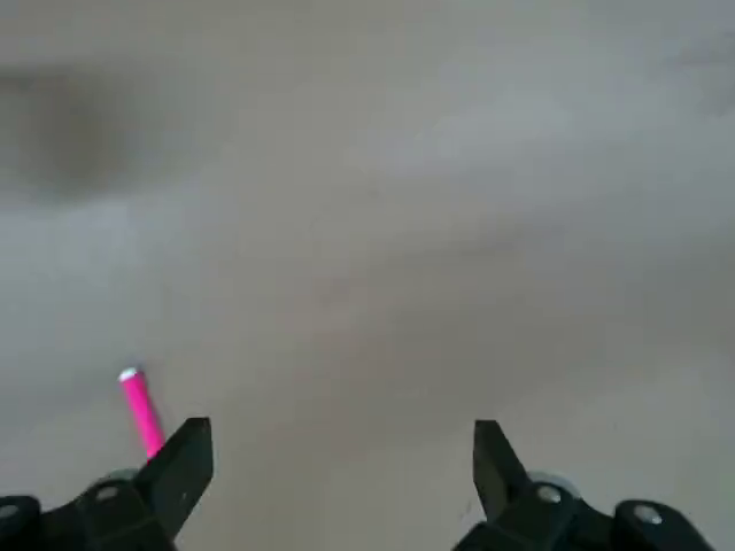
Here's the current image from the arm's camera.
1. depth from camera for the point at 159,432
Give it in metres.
0.45 metres
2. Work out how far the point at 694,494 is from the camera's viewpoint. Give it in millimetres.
632 millimetres
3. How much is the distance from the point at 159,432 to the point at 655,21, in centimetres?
70 centimetres
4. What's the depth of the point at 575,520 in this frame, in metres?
0.09 metres
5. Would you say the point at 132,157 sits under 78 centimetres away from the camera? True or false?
True
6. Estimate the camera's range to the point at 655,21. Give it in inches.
20 inches
